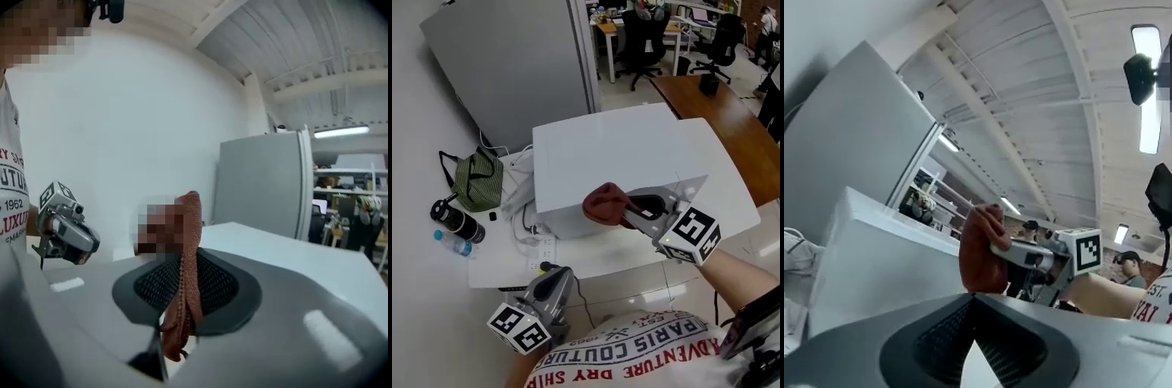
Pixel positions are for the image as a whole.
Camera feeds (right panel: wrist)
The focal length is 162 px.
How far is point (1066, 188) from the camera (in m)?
3.29
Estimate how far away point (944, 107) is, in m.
2.69
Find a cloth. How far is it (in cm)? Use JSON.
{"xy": [980, 253], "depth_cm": 24.3}
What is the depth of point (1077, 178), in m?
2.78
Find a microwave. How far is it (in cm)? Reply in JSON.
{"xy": [881, 268], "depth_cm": 20.3}
